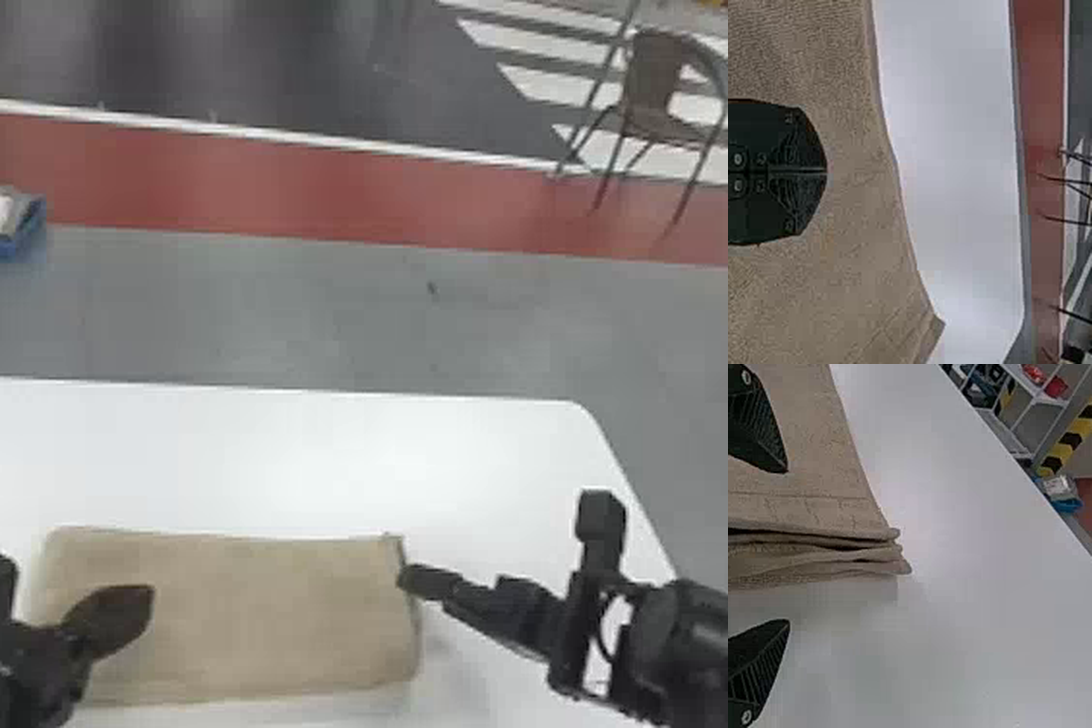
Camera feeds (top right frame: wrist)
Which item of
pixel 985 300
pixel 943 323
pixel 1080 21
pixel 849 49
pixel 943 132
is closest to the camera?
pixel 849 49

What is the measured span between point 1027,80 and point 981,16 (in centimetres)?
230.0

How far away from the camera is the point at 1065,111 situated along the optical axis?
331.3 cm

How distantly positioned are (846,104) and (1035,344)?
498.7 centimetres

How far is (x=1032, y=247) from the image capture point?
138.33 inches

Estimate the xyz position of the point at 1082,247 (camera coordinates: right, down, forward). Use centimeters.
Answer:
(256.2, 96.9, 534.4)

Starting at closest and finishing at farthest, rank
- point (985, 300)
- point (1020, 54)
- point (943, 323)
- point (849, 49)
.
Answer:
point (849, 49), point (943, 323), point (985, 300), point (1020, 54)

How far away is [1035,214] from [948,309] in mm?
3077

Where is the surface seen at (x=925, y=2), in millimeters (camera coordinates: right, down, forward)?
(13, -154, 317)

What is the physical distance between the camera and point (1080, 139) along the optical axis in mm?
3948

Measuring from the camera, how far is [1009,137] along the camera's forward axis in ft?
1.666

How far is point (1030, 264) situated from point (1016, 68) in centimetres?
207.2

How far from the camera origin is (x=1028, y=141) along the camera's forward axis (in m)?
2.806

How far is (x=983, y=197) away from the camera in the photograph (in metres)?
0.496

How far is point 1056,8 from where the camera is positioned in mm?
2610

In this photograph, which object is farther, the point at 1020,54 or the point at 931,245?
the point at 1020,54

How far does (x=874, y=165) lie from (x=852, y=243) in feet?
0.223

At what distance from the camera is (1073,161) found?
3943mm

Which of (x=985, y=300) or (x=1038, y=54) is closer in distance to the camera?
(x=985, y=300)

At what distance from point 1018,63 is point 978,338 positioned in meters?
2.095

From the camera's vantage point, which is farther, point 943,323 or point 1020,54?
point 1020,54

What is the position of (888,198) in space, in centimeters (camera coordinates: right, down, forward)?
(-1.8, 1.4, 33.9)

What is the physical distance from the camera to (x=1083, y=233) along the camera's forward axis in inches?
205.34
